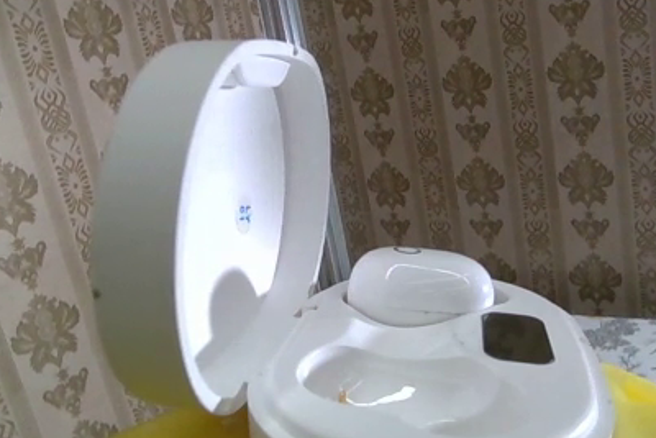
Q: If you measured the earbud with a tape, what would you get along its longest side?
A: Approximately 20mm.
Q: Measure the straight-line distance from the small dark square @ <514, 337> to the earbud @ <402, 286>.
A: Approximately 17mm.
